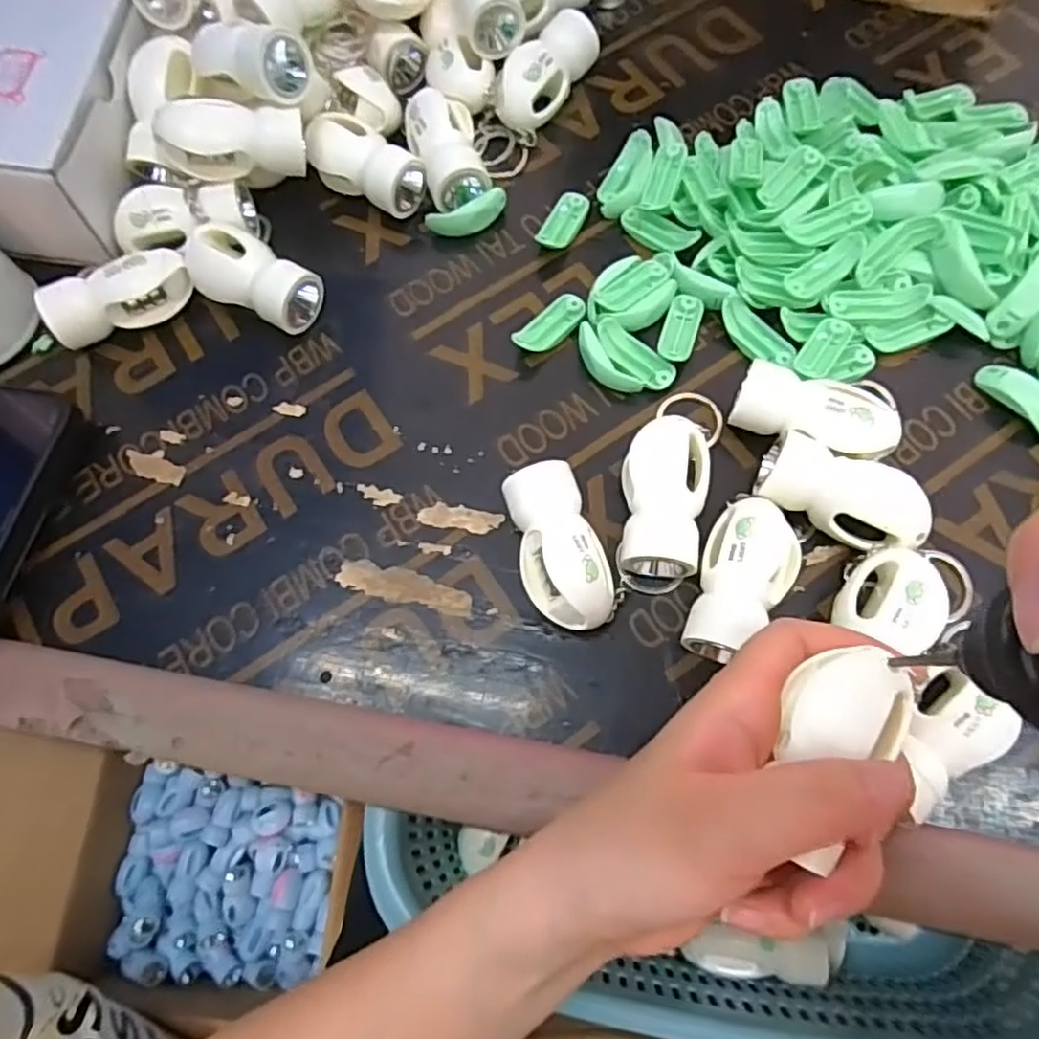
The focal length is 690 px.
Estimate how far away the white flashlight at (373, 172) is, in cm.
35.3
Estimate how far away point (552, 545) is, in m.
0.265
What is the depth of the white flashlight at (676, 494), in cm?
28.9
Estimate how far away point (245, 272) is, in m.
0.317
